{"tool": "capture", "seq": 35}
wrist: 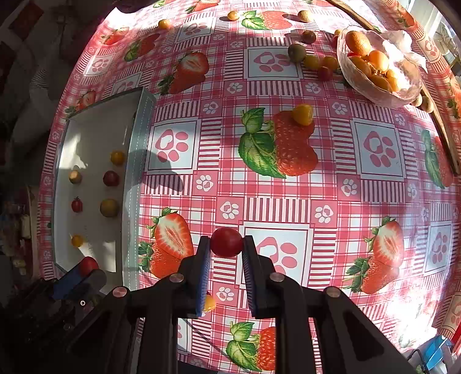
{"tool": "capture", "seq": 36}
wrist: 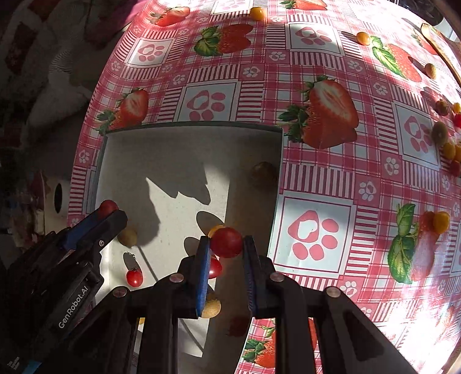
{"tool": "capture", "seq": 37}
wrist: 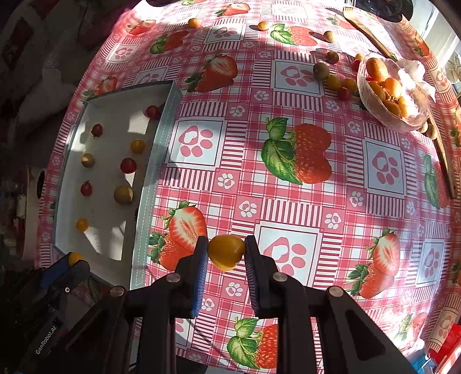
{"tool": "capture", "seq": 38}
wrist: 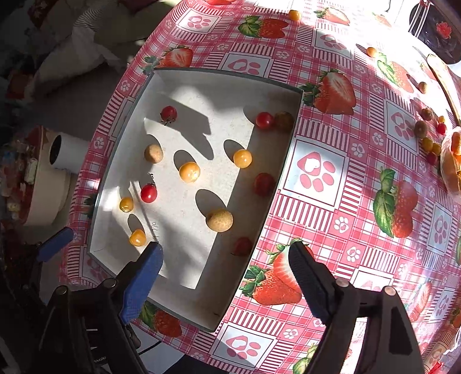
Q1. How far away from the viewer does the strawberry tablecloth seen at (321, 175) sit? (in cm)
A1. Around 20.1cm.

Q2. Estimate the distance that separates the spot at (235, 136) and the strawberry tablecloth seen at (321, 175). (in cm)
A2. Around 11.3cm.

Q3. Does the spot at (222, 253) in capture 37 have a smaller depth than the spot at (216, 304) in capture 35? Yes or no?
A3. Yes.

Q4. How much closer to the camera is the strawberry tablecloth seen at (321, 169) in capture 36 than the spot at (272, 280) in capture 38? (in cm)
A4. 3.8cm.

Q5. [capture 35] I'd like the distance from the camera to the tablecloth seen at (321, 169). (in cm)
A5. Around 18.3cm.

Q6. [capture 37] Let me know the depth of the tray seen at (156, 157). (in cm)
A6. Around 22.1cm.

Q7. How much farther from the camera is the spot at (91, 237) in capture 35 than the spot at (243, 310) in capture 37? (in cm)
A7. 4.9cm.

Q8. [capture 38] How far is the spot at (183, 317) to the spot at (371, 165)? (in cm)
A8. Around 29.2cm.

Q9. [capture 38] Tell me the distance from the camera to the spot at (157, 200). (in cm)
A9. Around 23.0cm.

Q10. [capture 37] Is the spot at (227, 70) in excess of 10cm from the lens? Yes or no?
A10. Yes.

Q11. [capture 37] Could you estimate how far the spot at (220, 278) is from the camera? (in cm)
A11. Around 20.1cm.

